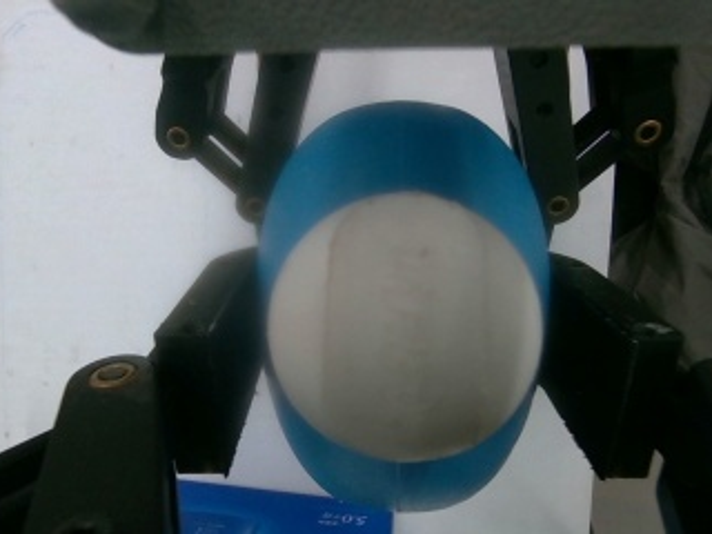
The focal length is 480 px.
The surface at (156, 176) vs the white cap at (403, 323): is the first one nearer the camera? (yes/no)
no
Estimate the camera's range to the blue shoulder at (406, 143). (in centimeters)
Roughly 7.7 centimeters from the viewpoint.
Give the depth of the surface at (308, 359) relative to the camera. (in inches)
About 2.9 inches.
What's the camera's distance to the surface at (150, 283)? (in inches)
Roughly 15.0 inches from the viewpoint.
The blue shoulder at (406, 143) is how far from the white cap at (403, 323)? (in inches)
My estimate is 1.1 inches.
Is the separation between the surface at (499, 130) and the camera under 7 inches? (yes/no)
no
